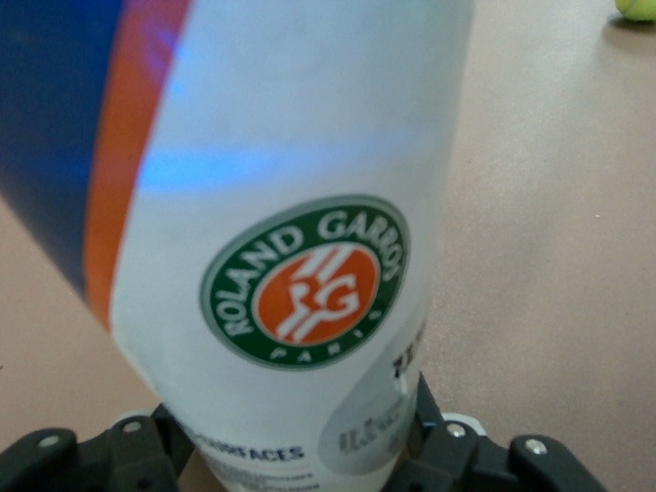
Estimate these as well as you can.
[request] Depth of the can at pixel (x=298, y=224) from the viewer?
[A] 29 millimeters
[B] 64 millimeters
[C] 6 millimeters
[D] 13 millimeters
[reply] B
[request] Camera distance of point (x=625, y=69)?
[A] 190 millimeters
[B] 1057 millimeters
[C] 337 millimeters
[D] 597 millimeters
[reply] C
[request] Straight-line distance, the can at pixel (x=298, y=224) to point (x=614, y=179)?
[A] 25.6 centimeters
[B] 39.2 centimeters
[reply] A
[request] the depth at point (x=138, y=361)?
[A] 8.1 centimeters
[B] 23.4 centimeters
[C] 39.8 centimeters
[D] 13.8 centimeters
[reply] A
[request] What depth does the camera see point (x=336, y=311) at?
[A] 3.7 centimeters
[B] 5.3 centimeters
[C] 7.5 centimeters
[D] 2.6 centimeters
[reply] C
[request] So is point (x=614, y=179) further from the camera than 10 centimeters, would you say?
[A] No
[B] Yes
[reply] B
